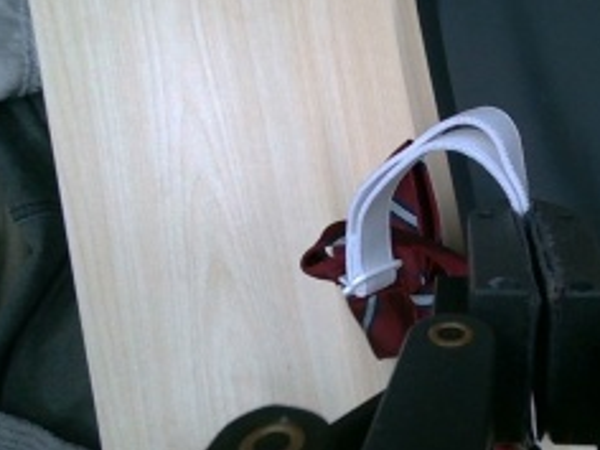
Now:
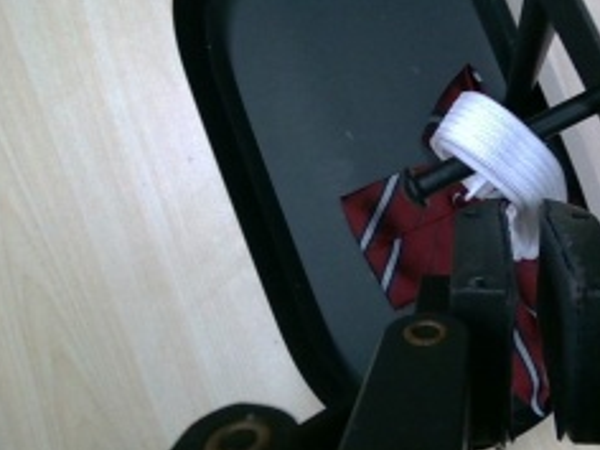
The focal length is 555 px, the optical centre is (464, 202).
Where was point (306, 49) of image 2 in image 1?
[513, 11]
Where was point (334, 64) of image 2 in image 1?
[537, 30]
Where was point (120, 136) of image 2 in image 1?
[318, 57]
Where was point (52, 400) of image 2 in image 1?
[201, 304]
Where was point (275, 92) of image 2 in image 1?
[478, 44]
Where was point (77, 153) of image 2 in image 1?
[271, 66]
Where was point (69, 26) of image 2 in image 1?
out of view
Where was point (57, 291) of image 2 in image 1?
[226, 195]
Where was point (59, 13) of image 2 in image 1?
out of view
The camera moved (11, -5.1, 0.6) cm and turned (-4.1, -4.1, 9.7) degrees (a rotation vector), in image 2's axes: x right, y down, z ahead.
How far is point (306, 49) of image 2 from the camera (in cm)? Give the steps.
Same point in image 1: (513, 11)
Lens distortion: small
With the camera's turn undone = (513, 11) rotated by (4.1, 4.1, -9.7) degrees = (518, -45)
Shift in x = 518 - 306 = 212 px
Pixels from centre = 518 - 464 = 54 px
Depth = (focal length * move right - pixels from centre * move ahead) / shift = (555 * 11 - 54 * 0.6) / 212 = (6105 - 32.4) / 212 = 6072.6 / 212 = 28.6 cm
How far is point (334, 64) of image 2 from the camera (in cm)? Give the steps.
Same point in image 1: (537, 30)
Lens distortion: small
With the camera's turn undone = (537, 30) rotated by (4.1, 4.1, -9.7) degrees = (545, -30)
Shift in x = 545 - 334 = 211 px
Pixels from centre = 545 - 464 = 81 px
Depth = (focal length * move right - pixels from centre * move ahead) / shift = (555 * 11 - 81 * 0.6) / 211 = (6105 - 48.6) / 211 = 6056.4 / 211 = 28.7 cm
